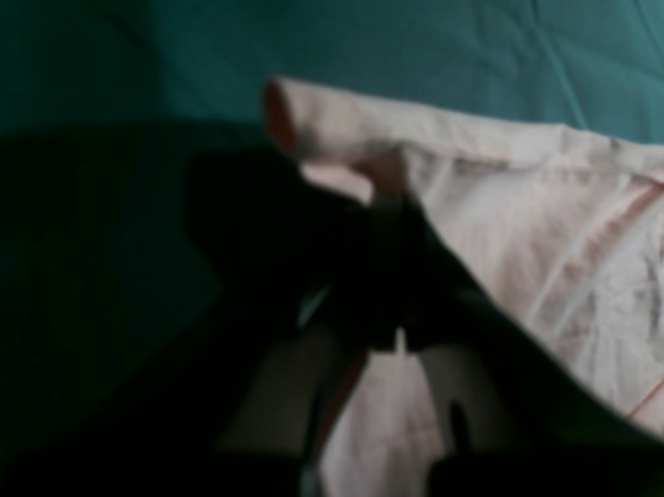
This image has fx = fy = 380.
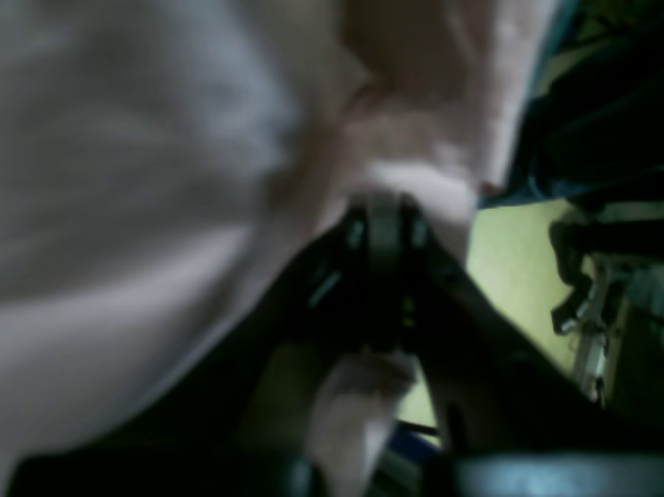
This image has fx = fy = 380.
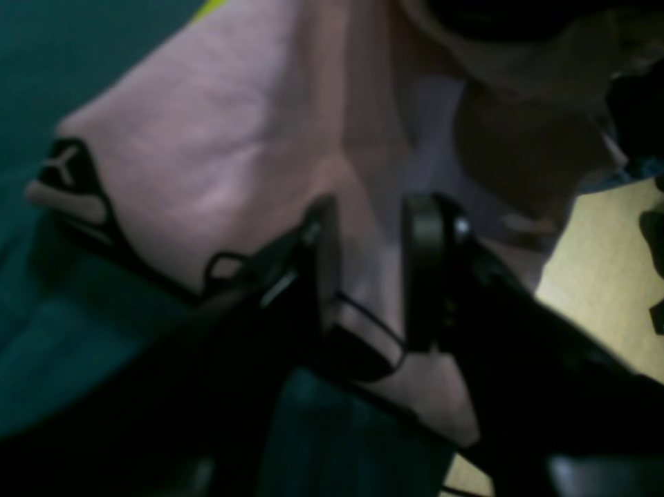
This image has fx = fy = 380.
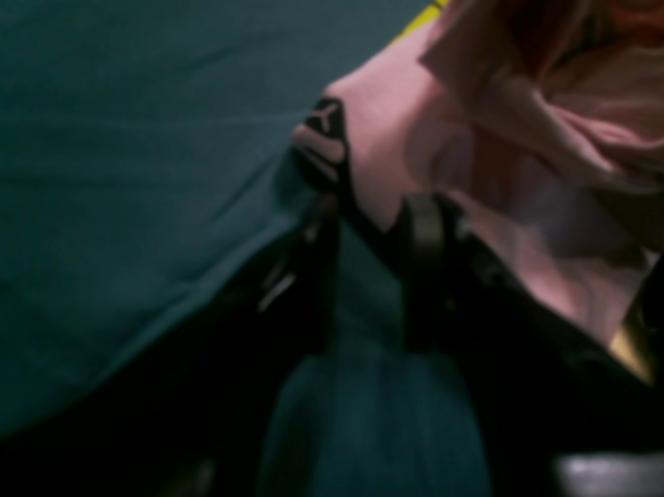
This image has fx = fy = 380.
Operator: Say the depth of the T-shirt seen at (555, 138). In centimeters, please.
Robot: 12.9cm
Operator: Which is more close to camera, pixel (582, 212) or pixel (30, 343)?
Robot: Pixel (30, 343)
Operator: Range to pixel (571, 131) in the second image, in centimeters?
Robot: 70.4cm
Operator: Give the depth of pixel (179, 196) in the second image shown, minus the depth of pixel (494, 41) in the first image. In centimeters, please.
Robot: -5.9cm
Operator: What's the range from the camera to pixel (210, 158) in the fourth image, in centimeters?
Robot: 14.8cm
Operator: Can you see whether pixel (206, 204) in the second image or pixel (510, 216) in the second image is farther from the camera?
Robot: Pixel (510, 216) in the second image
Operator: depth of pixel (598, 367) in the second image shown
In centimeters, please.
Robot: 150.9cm
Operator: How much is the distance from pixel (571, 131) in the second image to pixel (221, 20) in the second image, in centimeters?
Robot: 80.7cm
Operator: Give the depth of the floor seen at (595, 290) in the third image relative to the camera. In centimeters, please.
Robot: 126.7cm
